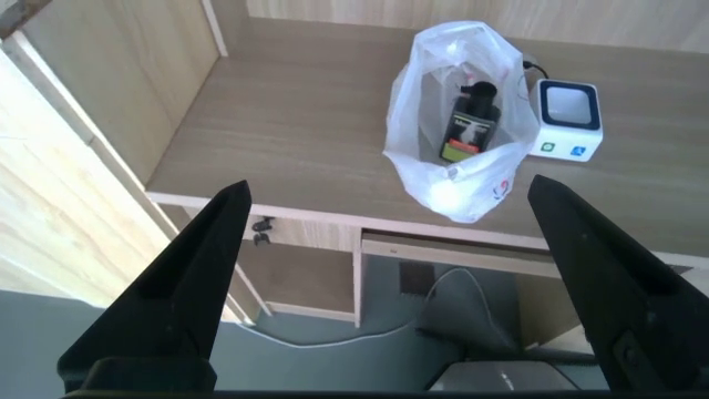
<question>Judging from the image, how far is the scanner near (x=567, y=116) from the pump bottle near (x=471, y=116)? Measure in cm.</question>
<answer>17.6</answer>
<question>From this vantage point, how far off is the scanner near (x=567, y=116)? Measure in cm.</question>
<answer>55.1</answer>
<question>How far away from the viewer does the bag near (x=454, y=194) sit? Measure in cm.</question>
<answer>43.6</answer>
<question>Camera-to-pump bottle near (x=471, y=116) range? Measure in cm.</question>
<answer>48.8</answer>
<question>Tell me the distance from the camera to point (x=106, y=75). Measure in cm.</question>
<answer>44.3</answer>
